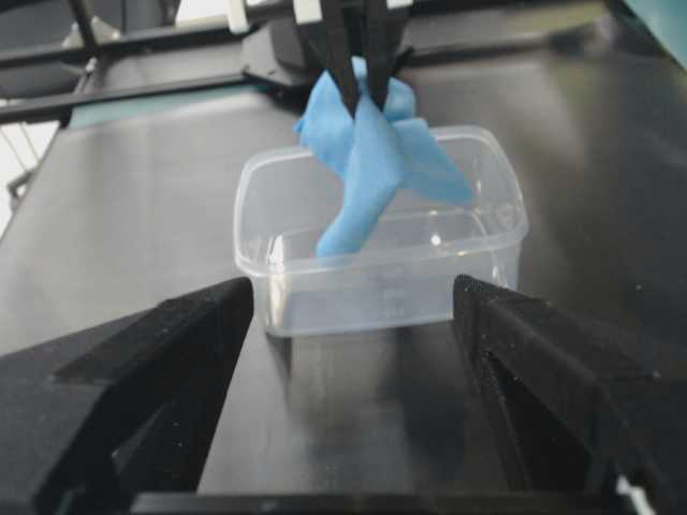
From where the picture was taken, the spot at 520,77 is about 80.0 centimetres away.
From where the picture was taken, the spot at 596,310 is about 54.7 centimetres away.
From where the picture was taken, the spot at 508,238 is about 48.2 centimetres away.
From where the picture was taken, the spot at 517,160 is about 69.5 centimetres away.
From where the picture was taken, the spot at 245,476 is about 45.9 centimetres away.
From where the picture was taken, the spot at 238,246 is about 51.2 centimetres away.
